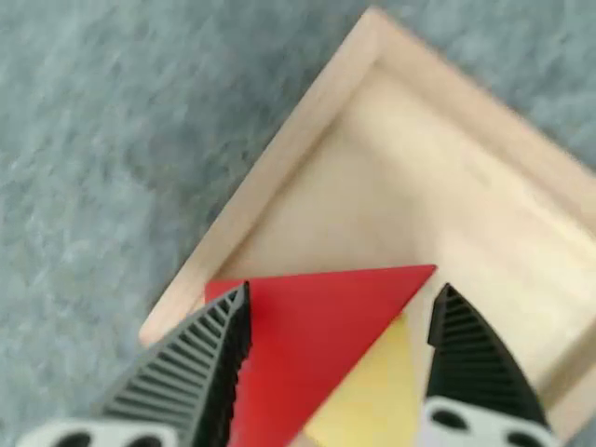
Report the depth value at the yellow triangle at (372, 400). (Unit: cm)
13.5 centimeters
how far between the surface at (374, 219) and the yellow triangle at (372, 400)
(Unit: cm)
5.8 centimeters
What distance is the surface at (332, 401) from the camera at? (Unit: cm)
13.7 centimeters
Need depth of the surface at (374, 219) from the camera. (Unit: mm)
131 millimeters
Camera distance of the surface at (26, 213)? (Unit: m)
0.146 meters
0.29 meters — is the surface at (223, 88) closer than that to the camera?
yes
